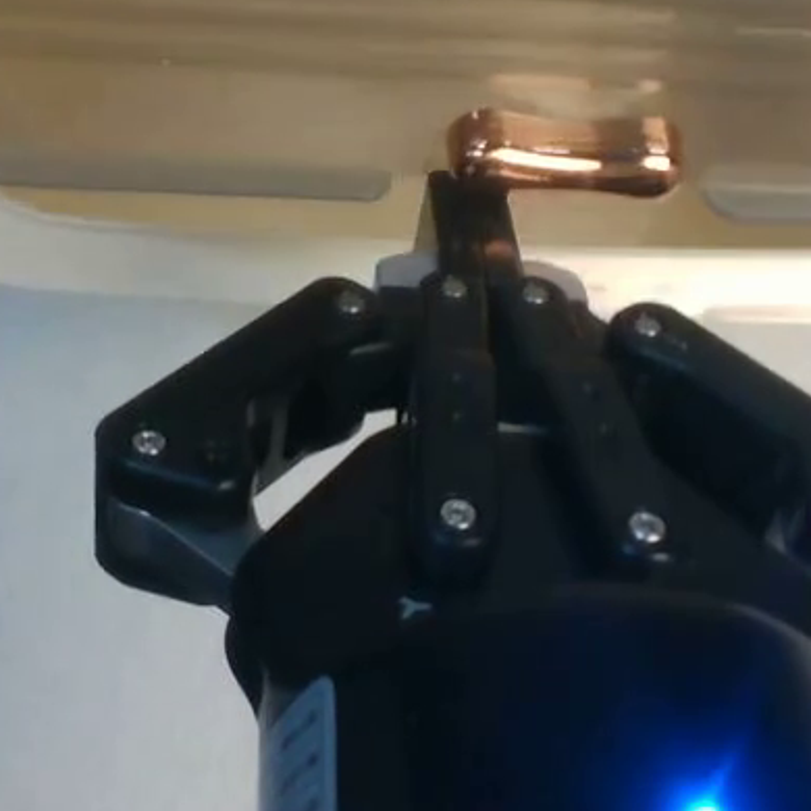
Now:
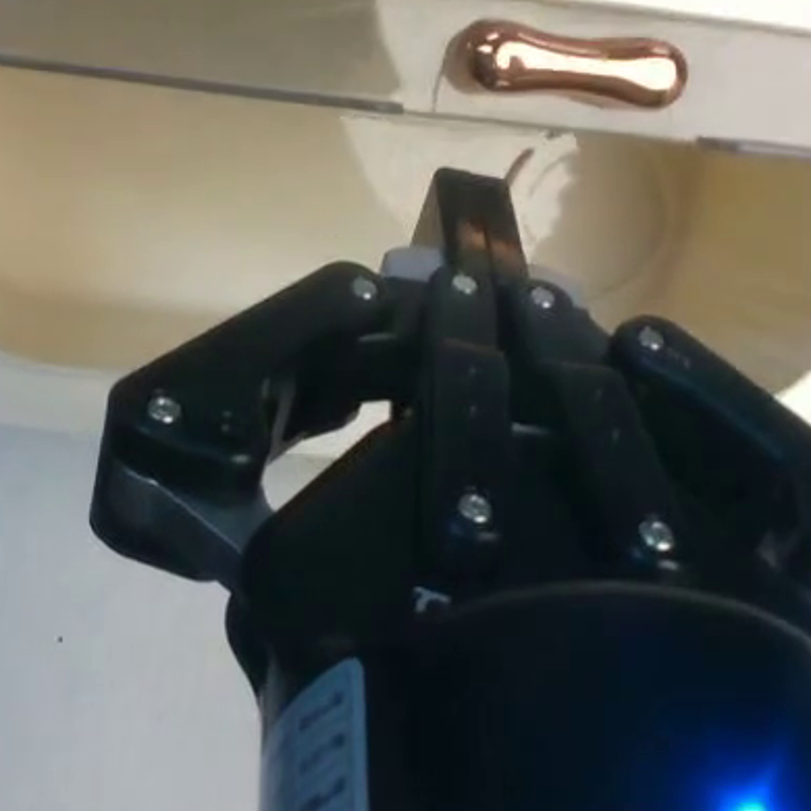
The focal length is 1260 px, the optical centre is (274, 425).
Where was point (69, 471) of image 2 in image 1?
[123, 350]
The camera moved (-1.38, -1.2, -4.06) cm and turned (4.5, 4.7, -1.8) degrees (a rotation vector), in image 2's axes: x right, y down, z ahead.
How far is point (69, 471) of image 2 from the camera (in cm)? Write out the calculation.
In image 1: (123, 350)
Lens distortion: small
Corrected for the turn = (123, 350) rotated by (-4.5, -4.7, 1.8) degrees = (18, 442)
Parallax in x = 18 - 69 = -51 px
Pixels from centre = 18 - 274 = -256 px
Depth = (focal length · move right - pixels from centre · move ahead) / parallax = (1260 · (-1.38) - (-256) · (-4.06)) / (-51) = (-1738.8 - 1039.36) / (-51) = -2778.16 / (-51) = 54.5 cm
